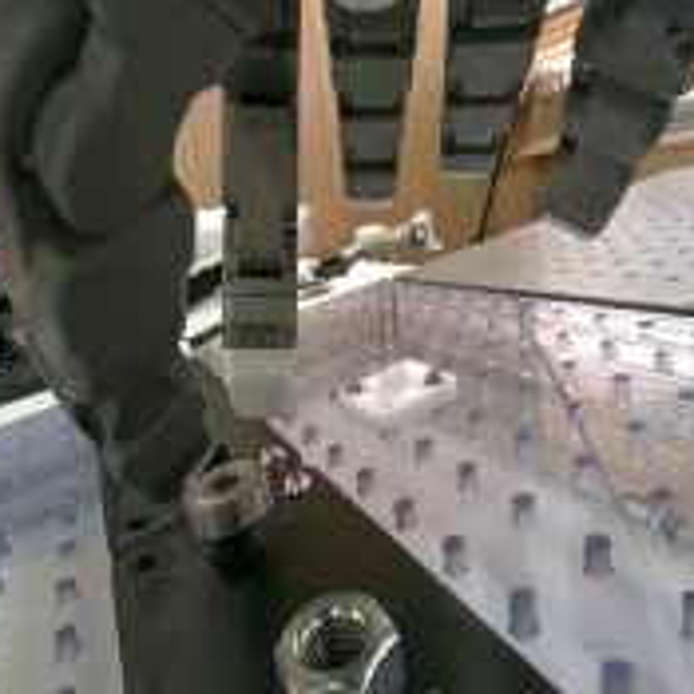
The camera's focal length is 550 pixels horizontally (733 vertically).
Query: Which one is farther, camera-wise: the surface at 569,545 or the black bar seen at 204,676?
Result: My answer is the surface at 569,545.
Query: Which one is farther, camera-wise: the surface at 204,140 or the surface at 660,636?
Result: My answer is the surface at 204,140.
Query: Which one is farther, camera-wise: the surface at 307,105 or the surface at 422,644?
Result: My answer is the surface at 307,105.
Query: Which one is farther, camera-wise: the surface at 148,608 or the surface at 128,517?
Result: My answer is the surface at 128,517.
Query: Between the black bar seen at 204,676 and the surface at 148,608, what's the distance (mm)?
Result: The distance is about 33 millimeters.
